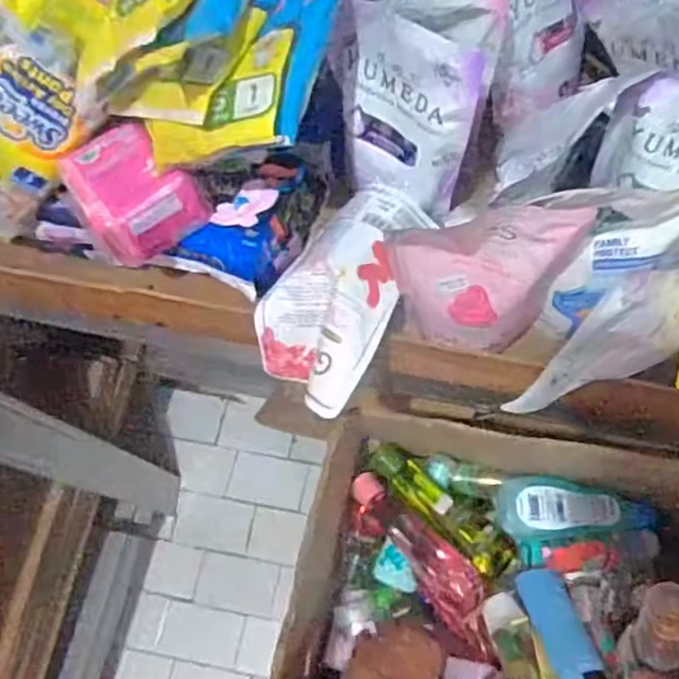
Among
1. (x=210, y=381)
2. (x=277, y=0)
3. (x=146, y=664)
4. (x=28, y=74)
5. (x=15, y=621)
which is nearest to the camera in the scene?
(x=277, y=0)

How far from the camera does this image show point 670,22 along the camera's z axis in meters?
0.49

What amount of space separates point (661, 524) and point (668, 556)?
0.03m

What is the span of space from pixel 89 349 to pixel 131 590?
18.47 inches

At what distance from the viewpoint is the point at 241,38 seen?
18.34 inches

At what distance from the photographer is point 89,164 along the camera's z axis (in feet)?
1.78

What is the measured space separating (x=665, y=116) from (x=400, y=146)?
197 mm

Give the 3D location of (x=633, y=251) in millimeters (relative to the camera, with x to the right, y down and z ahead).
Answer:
(217, -64, 503)

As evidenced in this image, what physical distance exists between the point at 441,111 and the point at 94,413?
80.5cm

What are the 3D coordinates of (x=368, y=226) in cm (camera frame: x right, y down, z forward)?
(2.4, -9.1, 57.1)

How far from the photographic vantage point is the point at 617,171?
1.710 feet

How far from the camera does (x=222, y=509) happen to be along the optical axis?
1367 mm

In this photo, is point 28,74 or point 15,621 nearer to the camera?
point 28,74

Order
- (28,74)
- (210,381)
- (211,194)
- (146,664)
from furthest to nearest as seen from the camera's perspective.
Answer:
(210,381), (146,664), (211,194), (28,74)

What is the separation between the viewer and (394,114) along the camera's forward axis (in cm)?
54.2

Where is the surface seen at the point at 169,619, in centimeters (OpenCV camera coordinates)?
(-30.7, 51.0, 129.7)

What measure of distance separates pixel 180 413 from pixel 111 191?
0.98 m

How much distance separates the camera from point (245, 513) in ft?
4.46

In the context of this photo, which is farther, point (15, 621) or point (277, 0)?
point (15, 621)

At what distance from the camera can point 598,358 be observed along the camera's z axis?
499 millimetres

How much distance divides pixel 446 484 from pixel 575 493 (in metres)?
0.13

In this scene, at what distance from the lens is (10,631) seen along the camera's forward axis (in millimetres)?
1024

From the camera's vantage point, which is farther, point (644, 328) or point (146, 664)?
point (146, 664)
